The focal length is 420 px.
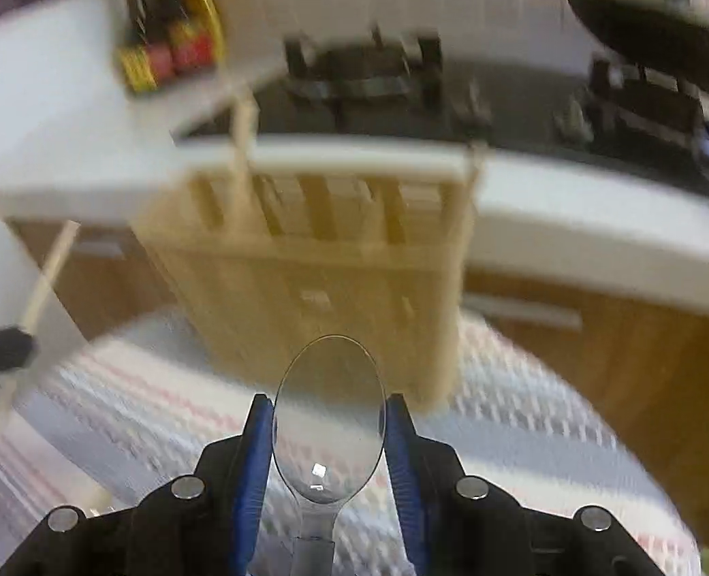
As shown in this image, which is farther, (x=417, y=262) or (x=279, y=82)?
(x=279, y=82)

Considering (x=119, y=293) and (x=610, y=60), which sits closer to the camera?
(x=610, y=60)

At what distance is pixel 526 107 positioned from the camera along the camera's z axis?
40.6cm

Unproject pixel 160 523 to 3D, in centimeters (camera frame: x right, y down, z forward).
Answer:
(-3.6, 4.4, 6.4)

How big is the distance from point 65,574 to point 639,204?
0.362 m

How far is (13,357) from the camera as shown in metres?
0.138

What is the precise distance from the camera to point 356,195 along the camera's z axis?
0.798 ft

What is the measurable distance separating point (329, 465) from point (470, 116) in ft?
1.098

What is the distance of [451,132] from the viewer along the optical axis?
1.162ft

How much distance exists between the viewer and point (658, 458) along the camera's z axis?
1.321 ft

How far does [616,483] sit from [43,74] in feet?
2.933

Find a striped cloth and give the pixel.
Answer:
[536,444]

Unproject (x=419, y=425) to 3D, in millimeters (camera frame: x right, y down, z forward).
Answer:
(45, 91, 268)

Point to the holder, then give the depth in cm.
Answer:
(318, 274), 19.3 cm

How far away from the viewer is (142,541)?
0.191 feet

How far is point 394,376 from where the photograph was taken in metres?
0.247

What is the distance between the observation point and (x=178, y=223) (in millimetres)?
254

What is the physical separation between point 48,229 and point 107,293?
0.132m

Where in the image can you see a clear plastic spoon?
(329, 410)
